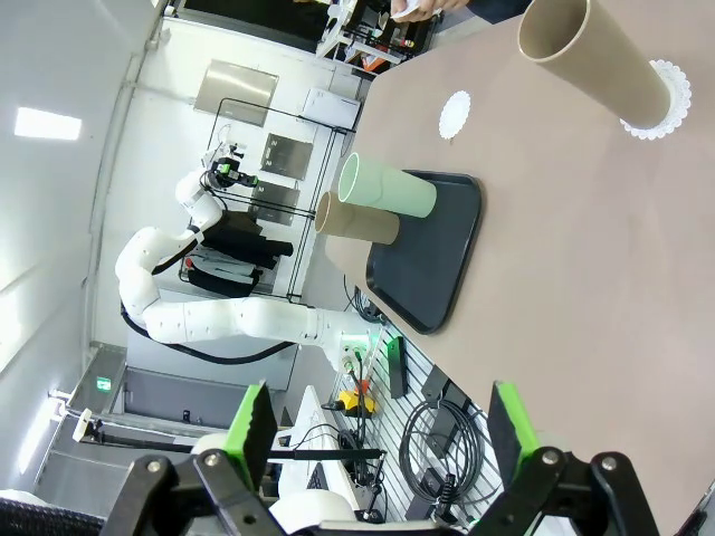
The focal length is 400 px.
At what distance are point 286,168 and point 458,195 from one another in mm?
4080

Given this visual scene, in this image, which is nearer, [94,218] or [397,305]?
[397,305]

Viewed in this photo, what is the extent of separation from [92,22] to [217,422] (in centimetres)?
502.9

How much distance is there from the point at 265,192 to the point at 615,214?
4387 millimetres

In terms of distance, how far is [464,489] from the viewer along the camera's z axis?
2.133 feet

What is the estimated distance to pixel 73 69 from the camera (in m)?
2.303

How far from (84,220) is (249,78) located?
7.845 ft

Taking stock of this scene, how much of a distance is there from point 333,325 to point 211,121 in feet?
12.532

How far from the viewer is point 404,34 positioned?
2.862 meters

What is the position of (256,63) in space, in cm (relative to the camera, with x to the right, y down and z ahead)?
(-116.4, -247.1, 398.2)

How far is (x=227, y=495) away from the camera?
0.257 ft

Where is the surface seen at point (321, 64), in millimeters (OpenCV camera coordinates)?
(-438, -2517, 4176)

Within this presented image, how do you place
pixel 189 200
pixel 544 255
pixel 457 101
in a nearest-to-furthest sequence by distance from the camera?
pixel 544 255, pixel 457 101, pixel 189 200

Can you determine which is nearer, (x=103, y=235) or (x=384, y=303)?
(x=384, y=303)

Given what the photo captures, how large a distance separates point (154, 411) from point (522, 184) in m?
5.610

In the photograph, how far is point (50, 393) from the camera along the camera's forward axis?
3.106 meters

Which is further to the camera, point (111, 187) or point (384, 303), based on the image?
point (111, 187)

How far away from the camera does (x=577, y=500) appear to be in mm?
82

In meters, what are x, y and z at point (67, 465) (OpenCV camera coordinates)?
(-2.794, 1.772, 2.804)

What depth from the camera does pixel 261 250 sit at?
4298 millimetres

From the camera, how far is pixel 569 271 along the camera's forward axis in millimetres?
402

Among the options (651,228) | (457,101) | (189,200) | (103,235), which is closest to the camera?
(651,228)

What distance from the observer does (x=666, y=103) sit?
283 mm
